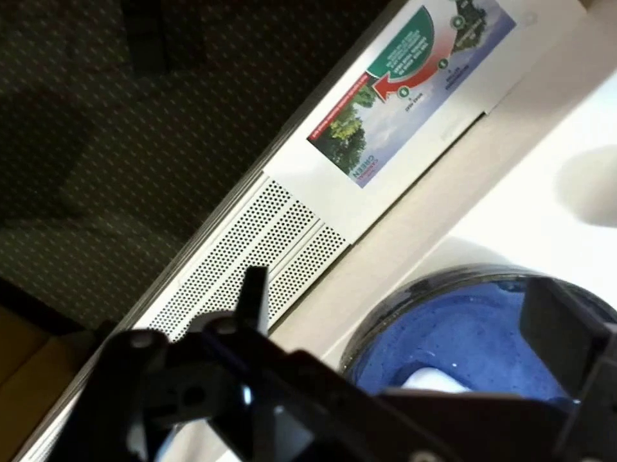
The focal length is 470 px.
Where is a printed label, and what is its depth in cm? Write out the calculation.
Pixel: (456, 29)
Edge pixels: (382, 52), (440, 106)
Size in the image = sqrt((440 - 382)**2 + (106 - 52)**2) = 79 px
Real size ~ 7.5 cm
Depth = focal length * real size / size in the image = 470 * 7.5 / 79 = 44.6 cm
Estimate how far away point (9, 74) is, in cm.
104.6
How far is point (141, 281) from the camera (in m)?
1.208
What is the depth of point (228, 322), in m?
0.115
